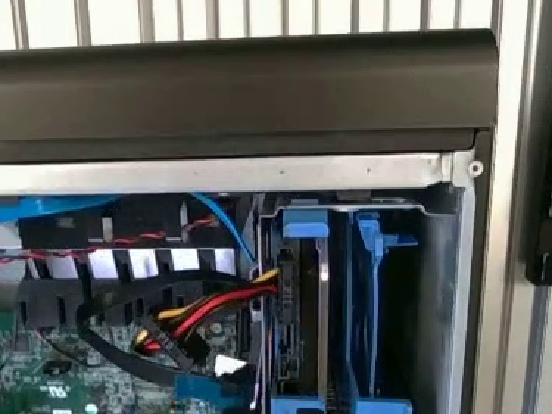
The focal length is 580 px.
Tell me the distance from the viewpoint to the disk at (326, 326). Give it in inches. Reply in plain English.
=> The distance between the lens and the disk at (326, 326) is 8.8 inches.
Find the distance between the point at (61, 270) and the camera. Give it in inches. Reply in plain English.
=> The camera sees the point at (61, 270) at a depth of 10.9 inches.
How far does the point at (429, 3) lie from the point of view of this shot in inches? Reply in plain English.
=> The range from the camera to the point at (429, 3) is 13.9 inches.
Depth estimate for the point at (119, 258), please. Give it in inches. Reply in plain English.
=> Relative to the camera, the point at (119, 258) sits at a depth of 10.8 inches.
